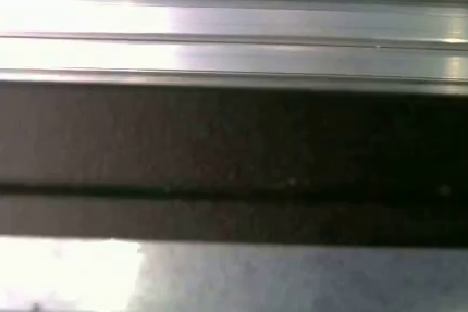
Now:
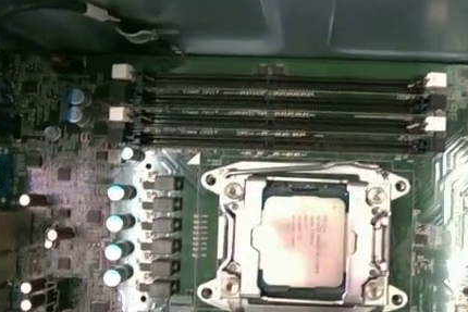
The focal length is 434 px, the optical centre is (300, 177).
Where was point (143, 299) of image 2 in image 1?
out of view
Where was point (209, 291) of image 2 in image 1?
out of view
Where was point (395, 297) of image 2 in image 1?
out of view
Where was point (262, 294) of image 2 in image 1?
out of view
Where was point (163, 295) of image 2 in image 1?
out of view
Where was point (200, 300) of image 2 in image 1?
out of view
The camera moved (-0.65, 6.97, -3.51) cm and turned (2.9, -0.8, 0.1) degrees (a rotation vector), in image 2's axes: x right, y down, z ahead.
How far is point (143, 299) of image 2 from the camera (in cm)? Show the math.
In image 1: out of view, so can't triangulate
Estimated depth ≈ 21.4 cm
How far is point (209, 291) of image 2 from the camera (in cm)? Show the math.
In image 1: out of view, so can't triangulate
Estimated depth ≈ 21.2 cm
